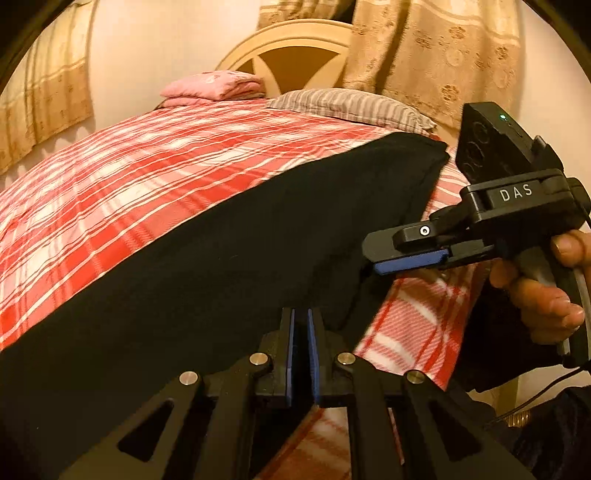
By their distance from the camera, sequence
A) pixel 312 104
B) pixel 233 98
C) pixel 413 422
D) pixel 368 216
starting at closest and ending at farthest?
pixel 413 422 → pixel 368 216 → pixel 312 104 → pixel 233 98

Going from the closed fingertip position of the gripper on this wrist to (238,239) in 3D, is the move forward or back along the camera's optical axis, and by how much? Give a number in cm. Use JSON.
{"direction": "forward", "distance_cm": 4.4}

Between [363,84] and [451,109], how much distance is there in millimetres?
398

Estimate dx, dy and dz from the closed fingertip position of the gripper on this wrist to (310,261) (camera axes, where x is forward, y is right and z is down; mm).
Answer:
(34, 10, -30)

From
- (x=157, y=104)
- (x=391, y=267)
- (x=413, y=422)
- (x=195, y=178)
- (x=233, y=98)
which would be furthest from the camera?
(x=157, y=104)

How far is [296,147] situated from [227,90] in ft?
2.997

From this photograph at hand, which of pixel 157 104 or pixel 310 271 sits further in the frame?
pixel 157 104

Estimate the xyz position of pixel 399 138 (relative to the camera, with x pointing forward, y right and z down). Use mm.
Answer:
(328, 177, -201)

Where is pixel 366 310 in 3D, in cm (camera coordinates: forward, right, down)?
(14.7, 4.7, 3.8)

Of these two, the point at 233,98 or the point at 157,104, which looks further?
the point at 157,104

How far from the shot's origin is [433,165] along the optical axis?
0.258 metres

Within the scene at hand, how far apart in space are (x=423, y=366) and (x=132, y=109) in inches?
97.08

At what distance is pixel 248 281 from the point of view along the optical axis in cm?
14.8

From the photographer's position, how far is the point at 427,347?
139mm

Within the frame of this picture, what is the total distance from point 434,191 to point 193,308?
26.8cm

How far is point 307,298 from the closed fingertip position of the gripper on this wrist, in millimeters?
17

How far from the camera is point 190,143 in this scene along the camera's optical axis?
391mm

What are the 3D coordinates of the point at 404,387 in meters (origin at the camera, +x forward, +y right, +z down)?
(0.063, 0.037, 0.046)

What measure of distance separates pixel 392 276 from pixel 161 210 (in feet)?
0.747

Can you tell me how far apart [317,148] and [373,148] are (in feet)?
0.280

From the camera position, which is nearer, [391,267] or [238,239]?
[391,267]

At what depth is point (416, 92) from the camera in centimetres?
68.3

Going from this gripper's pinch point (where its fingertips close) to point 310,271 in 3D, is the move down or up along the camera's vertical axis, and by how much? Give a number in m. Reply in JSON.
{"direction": "up", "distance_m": 0.023}

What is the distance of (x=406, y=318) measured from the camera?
0.482 feet

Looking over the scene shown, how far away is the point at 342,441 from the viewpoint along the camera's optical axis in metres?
0.095

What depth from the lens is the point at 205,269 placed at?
14.9cm

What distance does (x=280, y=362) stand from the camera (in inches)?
3.12
